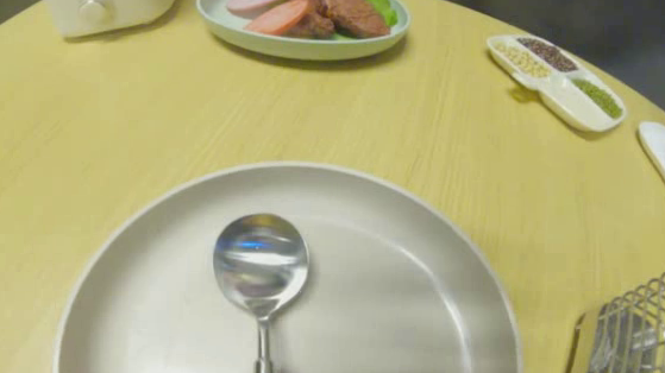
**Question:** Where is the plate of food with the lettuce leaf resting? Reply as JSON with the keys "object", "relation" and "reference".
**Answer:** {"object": "plate of food", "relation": "on", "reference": "wooden table"}

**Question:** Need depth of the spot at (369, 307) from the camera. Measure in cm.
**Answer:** 18.7 cm

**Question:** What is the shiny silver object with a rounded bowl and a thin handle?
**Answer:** A metal spoon

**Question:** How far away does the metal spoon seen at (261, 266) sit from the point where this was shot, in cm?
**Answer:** 18.0 cm

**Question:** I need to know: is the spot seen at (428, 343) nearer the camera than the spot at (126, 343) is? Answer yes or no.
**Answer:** no

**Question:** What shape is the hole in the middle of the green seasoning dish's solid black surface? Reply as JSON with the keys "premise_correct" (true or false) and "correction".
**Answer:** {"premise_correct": false, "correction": "The divided dish is white, not black, and it has separate sections, some holding small grains or beans, rather than a hole in the middle."}

